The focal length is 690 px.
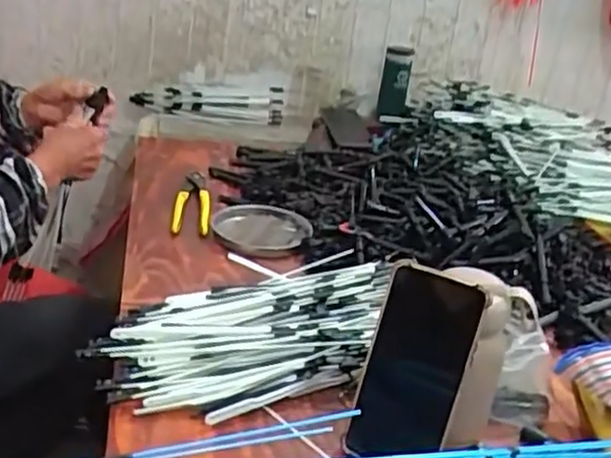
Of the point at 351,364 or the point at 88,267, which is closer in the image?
the point at 351,364

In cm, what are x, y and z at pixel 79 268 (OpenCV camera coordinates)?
(-50.2, 8.8, 150.4)

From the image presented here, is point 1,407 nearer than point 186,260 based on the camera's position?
No

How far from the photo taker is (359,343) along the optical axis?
62.8cm

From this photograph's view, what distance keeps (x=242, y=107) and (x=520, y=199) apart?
2.170 feet

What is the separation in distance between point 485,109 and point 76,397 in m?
0.905

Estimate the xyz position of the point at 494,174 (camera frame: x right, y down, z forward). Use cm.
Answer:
(31.6, -9.2, 117.8)

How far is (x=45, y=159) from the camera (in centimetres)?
95.2

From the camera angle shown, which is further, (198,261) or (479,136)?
(479,136)

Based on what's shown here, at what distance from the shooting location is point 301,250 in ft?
2.816

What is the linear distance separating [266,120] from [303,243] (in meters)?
0.625

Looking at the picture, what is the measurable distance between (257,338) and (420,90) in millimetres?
1146

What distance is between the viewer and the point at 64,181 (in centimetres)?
96.1

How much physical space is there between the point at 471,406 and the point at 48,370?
23.49 inches

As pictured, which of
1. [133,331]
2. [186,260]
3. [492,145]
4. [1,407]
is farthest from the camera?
[492,145]

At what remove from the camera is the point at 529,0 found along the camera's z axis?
1564mm

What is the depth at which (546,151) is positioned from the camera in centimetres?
126.9

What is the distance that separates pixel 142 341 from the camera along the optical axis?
0.601 meters

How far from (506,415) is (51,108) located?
2.330 feet

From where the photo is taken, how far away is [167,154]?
1.085m

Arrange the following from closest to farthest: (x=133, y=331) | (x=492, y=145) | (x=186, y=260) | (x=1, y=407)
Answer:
(x=133, y=331)
(x=186, y=260)
(x=1, y=407)
(x=492, y=145)

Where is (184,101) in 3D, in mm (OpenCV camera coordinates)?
(-241, -255, 1361)

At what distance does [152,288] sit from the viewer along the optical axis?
77.0 cm
